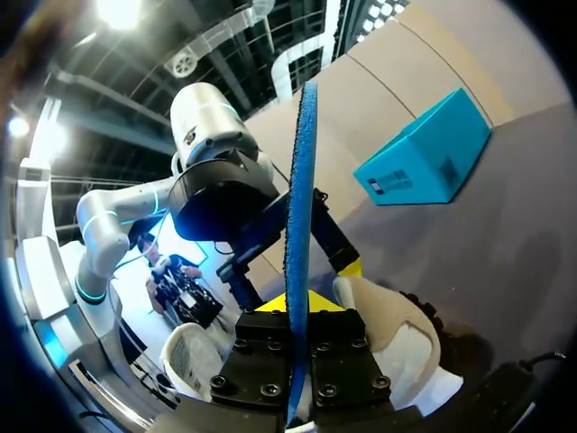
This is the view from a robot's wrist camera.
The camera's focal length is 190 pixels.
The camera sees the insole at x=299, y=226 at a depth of 7.6 cm.
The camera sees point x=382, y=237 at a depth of 39.1 cm.
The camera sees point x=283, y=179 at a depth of 160.0 cm.
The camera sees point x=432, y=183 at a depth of 28.1 cm.
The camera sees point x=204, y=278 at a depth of 175.7 cm.
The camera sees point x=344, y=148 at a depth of 168.7 cm.
